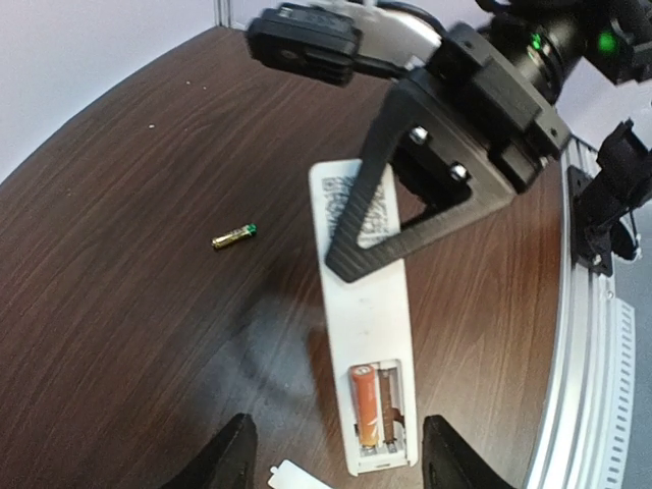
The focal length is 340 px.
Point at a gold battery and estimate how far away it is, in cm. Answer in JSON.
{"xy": [248, 231], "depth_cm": 31.1}
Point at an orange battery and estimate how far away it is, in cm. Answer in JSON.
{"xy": [363, 374], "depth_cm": 13.8}
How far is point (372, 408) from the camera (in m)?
0.141
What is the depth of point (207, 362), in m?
0.250
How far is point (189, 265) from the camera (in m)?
0.293
